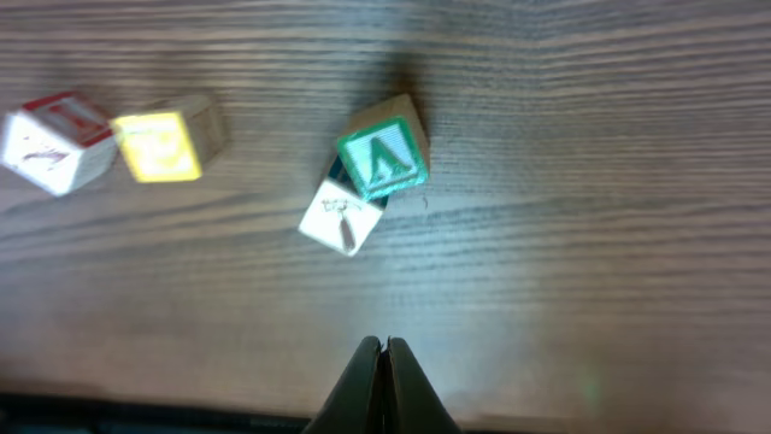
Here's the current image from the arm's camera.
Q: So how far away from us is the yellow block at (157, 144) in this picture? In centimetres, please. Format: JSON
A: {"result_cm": 16.2}
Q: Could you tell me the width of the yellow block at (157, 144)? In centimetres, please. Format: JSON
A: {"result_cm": 3.1}
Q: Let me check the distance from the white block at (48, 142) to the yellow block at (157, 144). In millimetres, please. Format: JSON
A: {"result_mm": 51}
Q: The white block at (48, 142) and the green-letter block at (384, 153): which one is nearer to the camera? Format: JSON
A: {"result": "green-letter block"}
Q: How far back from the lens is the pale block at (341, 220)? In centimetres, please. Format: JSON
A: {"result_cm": 17.3}
